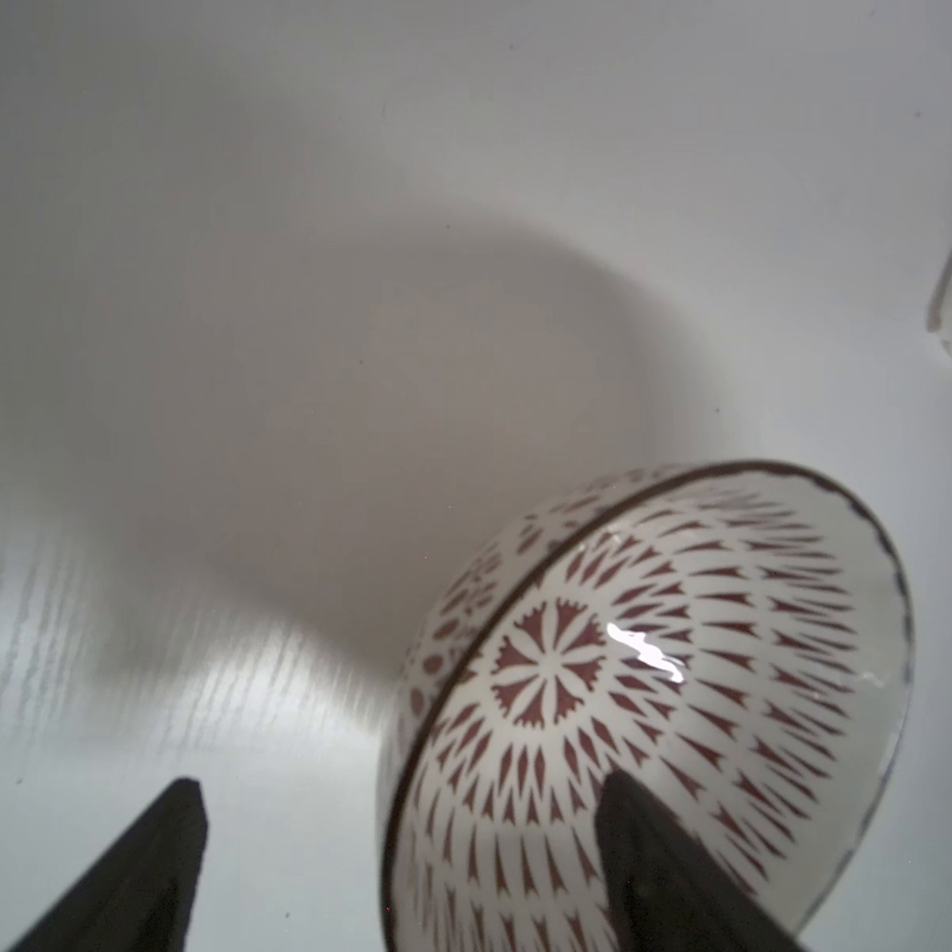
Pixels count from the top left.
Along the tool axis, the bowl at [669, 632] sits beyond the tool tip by 0.038 m.
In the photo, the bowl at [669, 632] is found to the right of the gripper.
